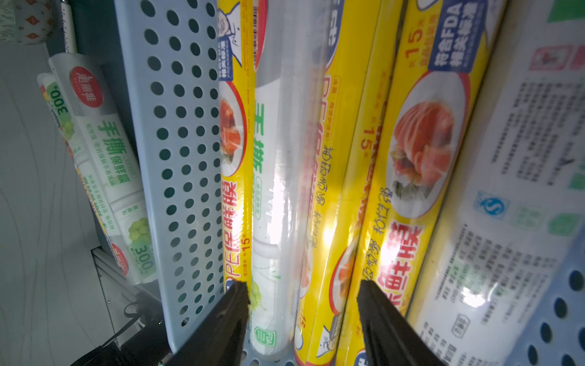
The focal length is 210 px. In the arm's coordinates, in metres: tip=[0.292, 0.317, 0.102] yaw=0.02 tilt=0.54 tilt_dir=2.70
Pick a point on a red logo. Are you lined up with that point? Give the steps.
Red logo: at (84, 83)
Spot straight below the gripper: (339, 245)
Error right in the image: about -0.329 m
Error up in the image: about 0.121 m
Image right, in the arm's axes = (cos(yaw), sin(yaw)) = (cos(0.02), sin(0.02)) = (1.000, 0.020)
Image up, in the arm's axes = (-sin(yaw), cos(yaw)) = (-0.020, 1.000)
Move = error right * image right + error up * image up = -0.329 * (1.000, 0.020) + 0.121 * (-0.020, 1.000) = (-0.331, 0.114) m
New position = tip + move = (0.292, 0.317) + (-0.331, 0.114) = (-0.039, 0.431) m
Length of the move = sqrt((-0.331)^2 + 0.114^2) = 0.350 m
Lined up (within 0.02 m)? 0.350 >= 0.02, so no
